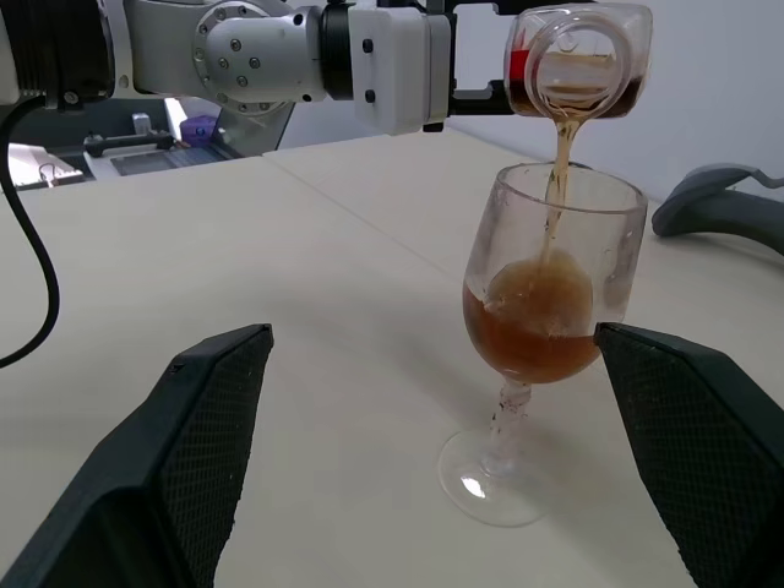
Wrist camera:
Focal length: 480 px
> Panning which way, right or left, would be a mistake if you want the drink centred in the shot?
left
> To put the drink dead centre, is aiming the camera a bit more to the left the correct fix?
no
